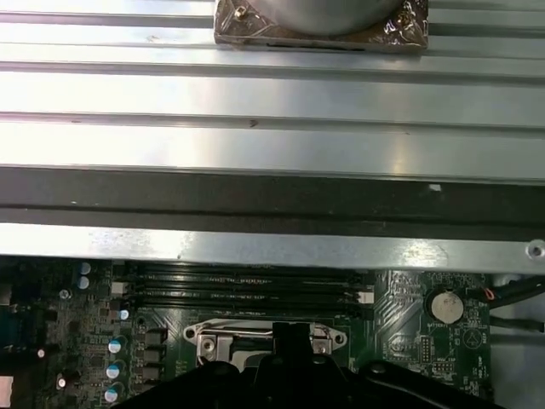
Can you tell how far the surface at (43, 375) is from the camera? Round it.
The camera is 0.21 m from the surface at (43, 375).

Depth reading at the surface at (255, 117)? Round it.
I'd say 0.26 m.

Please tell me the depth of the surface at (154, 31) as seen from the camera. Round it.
That's 0.26 m.

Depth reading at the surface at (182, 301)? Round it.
Maybe 0.21 m.

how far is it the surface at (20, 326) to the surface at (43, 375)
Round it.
~0.03 m

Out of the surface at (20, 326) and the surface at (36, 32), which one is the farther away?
It's the surface at (36, 32).

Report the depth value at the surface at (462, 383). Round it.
I'd say 0.21 m.

